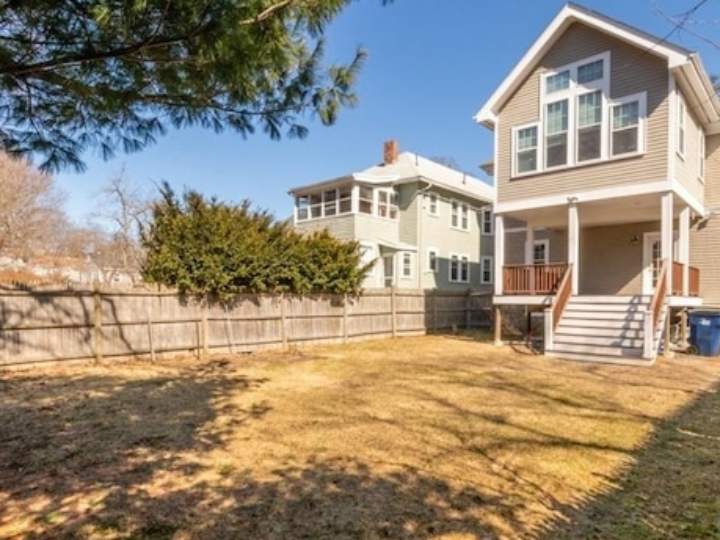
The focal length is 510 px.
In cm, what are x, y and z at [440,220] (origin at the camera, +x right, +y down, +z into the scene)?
(393, -237, 2484)

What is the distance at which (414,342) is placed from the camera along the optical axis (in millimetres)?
15726

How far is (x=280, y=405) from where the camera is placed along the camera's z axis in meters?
7.31

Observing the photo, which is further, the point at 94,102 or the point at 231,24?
the point at 94,102

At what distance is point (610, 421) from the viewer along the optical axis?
618 cm

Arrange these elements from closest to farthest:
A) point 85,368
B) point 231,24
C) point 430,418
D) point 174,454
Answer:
1. point 231,24
2. point 174,454
3. point 430,418
4. point 85,368

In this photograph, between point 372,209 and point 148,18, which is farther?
point 372,209

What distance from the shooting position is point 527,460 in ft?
15.8

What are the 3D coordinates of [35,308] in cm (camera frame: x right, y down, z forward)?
(-666, 81, 1068)

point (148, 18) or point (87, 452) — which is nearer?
point (148, 18)

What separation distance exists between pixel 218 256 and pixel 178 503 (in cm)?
948

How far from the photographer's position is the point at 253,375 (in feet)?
32.8

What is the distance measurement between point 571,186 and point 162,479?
475 inches

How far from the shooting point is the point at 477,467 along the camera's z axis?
467 centimetres

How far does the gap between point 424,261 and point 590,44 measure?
40.0 ft

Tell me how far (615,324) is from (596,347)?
0.87 m

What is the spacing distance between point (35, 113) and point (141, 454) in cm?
332

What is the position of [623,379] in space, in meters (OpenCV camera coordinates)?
(4.78, 1.98, 9.00)

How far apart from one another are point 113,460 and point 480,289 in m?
23.9

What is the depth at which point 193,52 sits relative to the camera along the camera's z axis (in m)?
3.38

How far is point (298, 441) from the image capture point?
18.1 feet

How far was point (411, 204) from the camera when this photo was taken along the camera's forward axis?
78.0ft

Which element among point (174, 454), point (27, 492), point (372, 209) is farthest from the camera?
point (372, 209)
